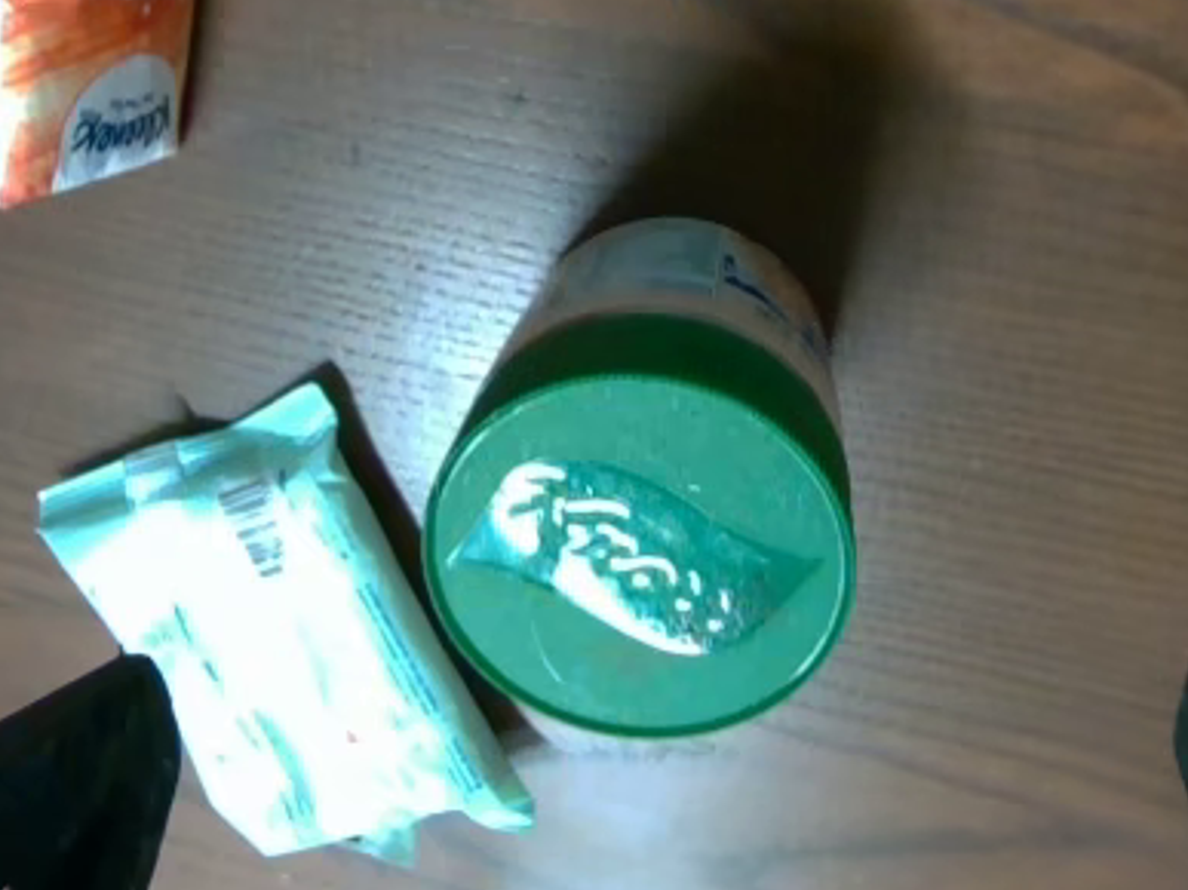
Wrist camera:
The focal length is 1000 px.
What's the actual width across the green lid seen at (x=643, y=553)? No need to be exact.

6 centimeters

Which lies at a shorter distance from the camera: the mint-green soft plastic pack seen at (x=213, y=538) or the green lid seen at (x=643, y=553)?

the green lid

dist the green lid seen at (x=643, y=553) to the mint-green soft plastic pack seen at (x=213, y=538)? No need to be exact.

14 centimeters

